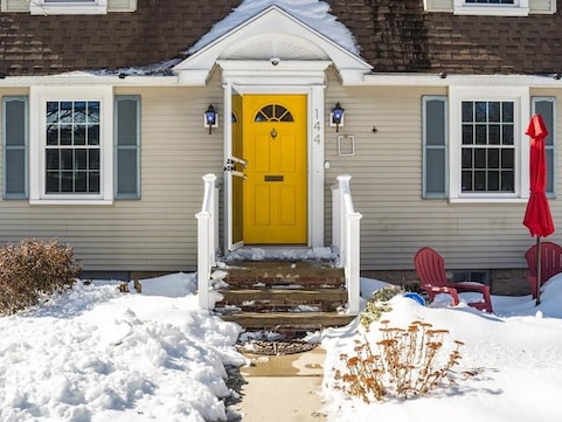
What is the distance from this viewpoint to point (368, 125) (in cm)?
959

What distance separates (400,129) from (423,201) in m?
1.17

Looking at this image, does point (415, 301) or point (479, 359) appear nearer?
point (479, 359)

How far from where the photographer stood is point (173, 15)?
32.6 feet

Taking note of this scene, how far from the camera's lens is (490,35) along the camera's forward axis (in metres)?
9.81

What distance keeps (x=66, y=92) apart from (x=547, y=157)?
292 inches

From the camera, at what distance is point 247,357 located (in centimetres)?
643

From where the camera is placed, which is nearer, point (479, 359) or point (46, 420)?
point (46, 420)

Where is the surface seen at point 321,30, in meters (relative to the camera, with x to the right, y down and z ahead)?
(0.61, -2.70, 9.47)

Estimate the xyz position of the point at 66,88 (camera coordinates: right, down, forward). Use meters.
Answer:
(-3.24, -1.85, 9.48)

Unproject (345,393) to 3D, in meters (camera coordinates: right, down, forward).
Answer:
(0.51, 1.46, 5.02)

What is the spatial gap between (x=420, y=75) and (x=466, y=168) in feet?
5.31

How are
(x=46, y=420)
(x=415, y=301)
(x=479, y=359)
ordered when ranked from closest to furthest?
(x=46, y=420) < (x=479, y=359) < (x=415, y=301)

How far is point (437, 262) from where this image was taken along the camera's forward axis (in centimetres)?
884

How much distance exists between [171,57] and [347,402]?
6423mm

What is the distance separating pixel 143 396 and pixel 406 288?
17.7 feet

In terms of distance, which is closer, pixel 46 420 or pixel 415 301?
pixel 46 420

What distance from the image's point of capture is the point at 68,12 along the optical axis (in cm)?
989

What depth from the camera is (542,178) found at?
804 cm

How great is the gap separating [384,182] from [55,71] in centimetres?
523

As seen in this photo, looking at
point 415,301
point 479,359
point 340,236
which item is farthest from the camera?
point 340,236

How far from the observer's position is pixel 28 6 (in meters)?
9.88

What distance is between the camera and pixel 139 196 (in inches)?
376
